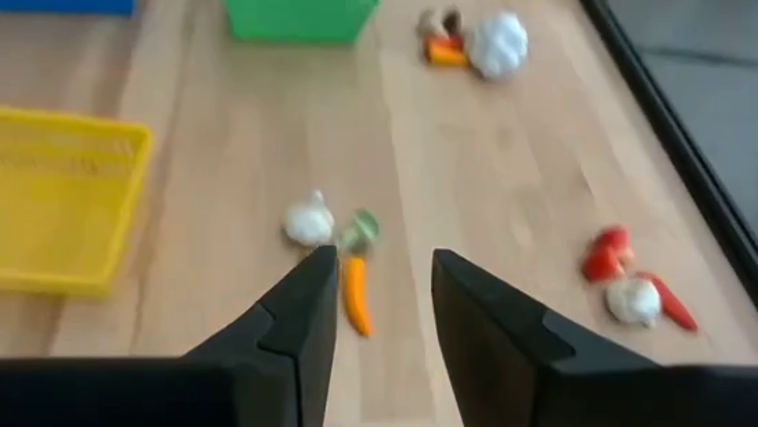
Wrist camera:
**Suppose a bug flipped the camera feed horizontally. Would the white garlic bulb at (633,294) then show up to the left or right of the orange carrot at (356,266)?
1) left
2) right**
1) left

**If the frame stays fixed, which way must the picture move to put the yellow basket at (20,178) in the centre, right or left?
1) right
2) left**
1) right

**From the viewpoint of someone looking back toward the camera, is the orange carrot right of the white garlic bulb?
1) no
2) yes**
2) yes

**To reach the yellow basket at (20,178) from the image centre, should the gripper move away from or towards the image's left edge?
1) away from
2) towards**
2) towards

